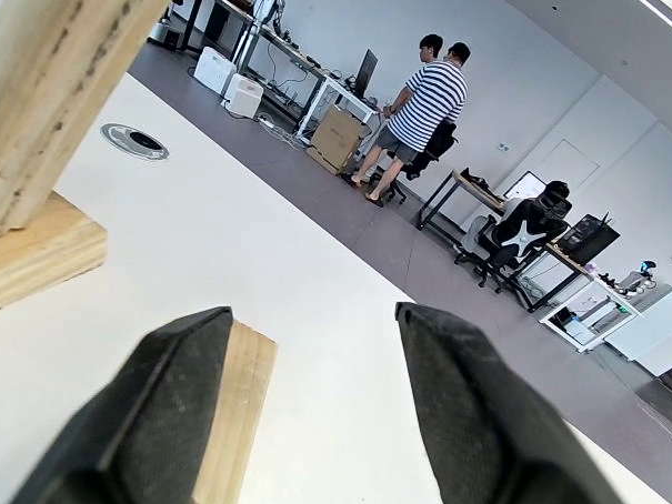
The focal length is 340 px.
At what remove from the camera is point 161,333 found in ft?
0.24

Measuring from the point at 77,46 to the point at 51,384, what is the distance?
135mm

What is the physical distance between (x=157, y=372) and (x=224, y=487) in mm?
90

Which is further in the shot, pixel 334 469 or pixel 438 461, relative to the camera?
pixel 334 469

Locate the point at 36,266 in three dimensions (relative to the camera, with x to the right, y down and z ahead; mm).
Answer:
(-142, 7, 156)

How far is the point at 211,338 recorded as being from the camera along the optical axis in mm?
84

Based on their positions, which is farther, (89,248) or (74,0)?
(89,248)

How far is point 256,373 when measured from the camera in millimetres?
164

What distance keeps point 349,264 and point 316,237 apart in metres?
0.05

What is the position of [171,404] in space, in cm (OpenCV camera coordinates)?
(-3.2, 3.0, 6.3)

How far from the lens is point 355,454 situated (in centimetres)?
19.5

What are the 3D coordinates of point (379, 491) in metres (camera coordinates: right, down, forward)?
(0.025, 0.136, 0.184)

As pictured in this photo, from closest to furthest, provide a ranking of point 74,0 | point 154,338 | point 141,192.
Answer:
point 154,338 < point 74,0 < point 141,192

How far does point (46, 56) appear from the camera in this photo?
109mm

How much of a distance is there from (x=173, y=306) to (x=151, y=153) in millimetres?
187

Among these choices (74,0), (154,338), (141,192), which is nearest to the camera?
(154,338)

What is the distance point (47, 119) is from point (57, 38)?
30 mm

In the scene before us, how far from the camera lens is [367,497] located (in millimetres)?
177

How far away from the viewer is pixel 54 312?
164mm

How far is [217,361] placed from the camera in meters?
0.09

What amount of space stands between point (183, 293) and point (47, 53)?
0.472 ft

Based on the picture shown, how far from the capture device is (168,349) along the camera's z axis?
6.7cm

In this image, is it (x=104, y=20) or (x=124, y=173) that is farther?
(x=124, y=173)
